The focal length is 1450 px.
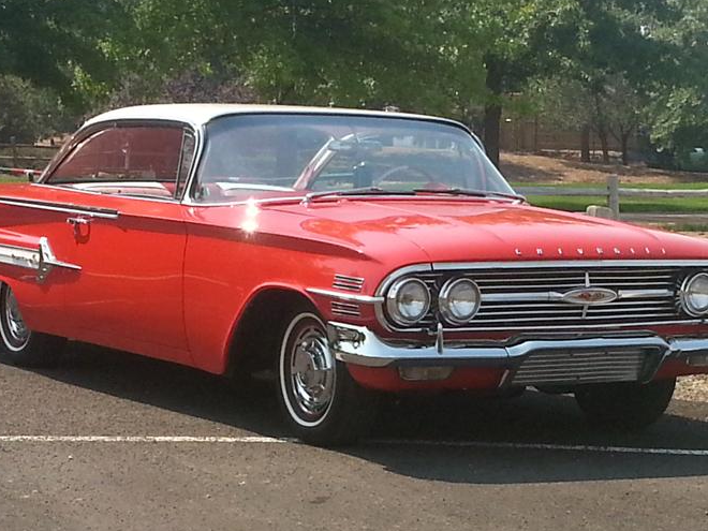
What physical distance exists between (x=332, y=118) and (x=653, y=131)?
4997 cm

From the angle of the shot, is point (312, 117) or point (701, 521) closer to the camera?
point (701, 521)

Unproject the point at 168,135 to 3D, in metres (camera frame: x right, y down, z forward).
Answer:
(-1.04, -0.73, 8.09)

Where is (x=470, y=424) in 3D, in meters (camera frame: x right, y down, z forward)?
(0.59, 0.80, 7.37)

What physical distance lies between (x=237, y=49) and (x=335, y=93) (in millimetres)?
1541

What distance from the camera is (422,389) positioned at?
21.0 feet

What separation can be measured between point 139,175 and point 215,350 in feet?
5.32

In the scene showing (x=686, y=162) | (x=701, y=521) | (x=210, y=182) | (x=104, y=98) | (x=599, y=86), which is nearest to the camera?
(x=701, y=521)

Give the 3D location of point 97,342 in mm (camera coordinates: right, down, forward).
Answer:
(-1430, 430, 8036)

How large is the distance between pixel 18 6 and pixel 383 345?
1337 cm

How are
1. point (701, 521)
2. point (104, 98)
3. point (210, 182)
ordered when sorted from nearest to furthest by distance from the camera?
point (701, 521), point (210, 182), point (104, 98)

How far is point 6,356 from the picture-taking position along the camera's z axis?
9.16m

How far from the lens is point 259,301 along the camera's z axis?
272 inches

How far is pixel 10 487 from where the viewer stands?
19.0ft

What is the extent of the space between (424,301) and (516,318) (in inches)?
18.0

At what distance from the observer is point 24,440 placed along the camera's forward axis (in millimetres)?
6705

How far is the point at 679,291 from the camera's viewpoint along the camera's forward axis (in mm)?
6771

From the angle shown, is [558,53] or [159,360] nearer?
[159,360]

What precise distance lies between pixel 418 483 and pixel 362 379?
56 centimetres

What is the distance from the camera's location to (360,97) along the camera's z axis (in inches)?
781

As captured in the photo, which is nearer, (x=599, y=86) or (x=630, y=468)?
(x=630, y=468)

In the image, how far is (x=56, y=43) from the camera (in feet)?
60.8

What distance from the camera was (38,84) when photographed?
18.9 meters
